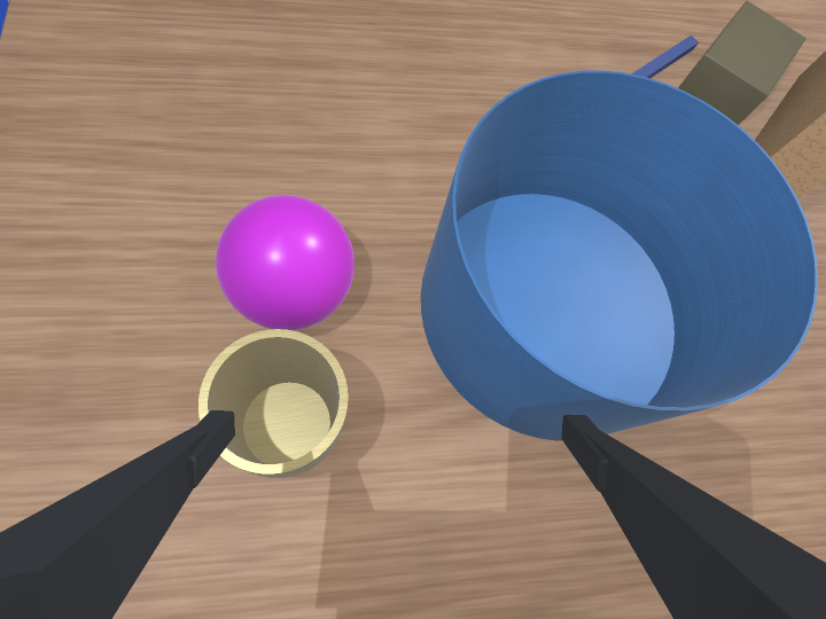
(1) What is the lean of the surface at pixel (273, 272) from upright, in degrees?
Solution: 56°.
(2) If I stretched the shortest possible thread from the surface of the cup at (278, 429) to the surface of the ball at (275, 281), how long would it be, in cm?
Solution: 1.3cm.
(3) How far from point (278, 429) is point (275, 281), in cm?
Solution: 7.9cm.
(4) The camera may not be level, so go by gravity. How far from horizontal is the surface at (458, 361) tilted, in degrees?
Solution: 89°.
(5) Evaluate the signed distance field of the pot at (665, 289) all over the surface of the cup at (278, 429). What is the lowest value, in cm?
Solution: 5.5cm.
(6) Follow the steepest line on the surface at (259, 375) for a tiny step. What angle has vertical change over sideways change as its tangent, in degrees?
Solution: 85°.
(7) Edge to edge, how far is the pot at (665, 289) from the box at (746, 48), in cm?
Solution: 13.0cm.
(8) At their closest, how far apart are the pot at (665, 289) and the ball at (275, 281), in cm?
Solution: 3.8cm.
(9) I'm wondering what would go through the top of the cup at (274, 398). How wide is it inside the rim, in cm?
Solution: 5.0cm.
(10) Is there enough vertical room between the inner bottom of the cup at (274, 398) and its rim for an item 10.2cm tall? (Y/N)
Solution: N.
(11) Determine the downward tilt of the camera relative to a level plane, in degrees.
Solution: 68°.
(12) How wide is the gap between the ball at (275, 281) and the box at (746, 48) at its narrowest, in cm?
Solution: 28.0cm.
